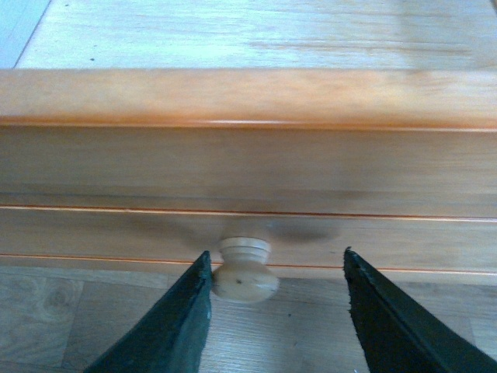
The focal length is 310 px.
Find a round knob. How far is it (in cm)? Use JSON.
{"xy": [245, 269], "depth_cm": 9.5}
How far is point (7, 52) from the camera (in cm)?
20.4
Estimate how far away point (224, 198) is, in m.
0.077
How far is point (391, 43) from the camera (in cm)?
20.3
